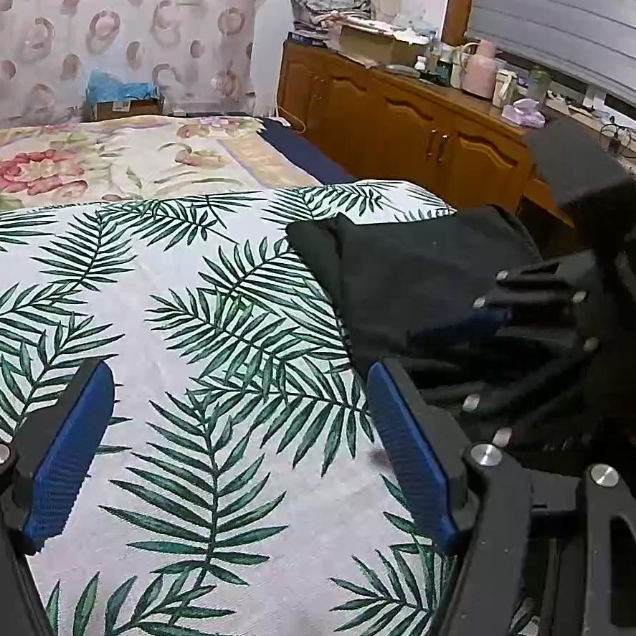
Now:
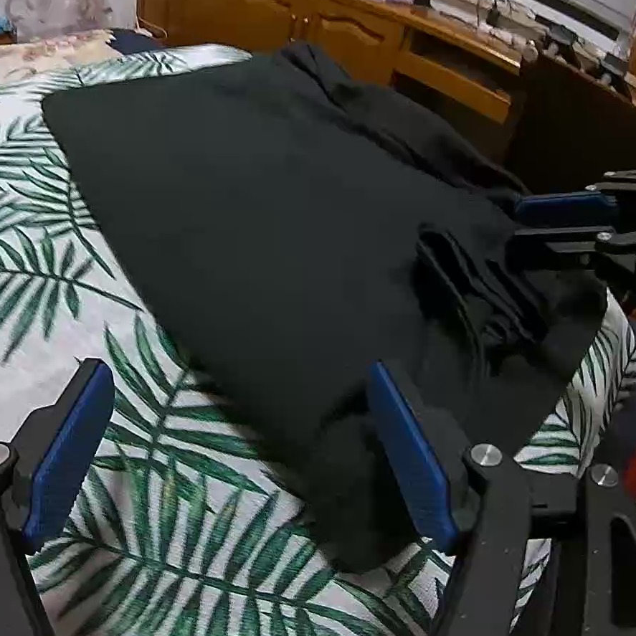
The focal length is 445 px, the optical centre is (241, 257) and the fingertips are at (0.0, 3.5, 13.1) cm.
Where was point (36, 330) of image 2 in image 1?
[343, 449]
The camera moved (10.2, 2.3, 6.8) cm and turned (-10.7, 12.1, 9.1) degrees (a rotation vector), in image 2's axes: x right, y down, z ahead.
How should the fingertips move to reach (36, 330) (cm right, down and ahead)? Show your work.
In image 1: (343, 449)
Lens distortion: too large to triangulate
Depth ~ 16.5 cm
Right of the camera ~ -8.3 cm
Down from the camera ~ 2.9 cm
From the fingertips = (right, down, depth) - fingertips = (-8.3, 2.9, 16.5) - (0.0, 3.5, 13.1) = (-8.3, -0.6, 3.4) cm
Would the fingertips close on that exact spot? no
